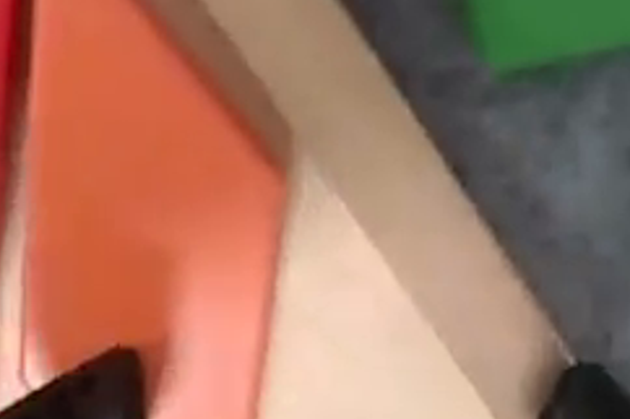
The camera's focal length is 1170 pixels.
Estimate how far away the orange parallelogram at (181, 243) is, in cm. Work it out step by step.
Actual size ≈ 2.6 cm
Edge pixels: (27, 236), (279, 249)
Size in pixels = √((279 - 27)² + (249 - 236)²) = 252 px
Depth = focal length · actual size / size in pixels = 1170 · 2.6 / 252 = 12.1 cm
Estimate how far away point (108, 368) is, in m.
0.121
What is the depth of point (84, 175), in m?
0.117
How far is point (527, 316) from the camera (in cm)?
12.0
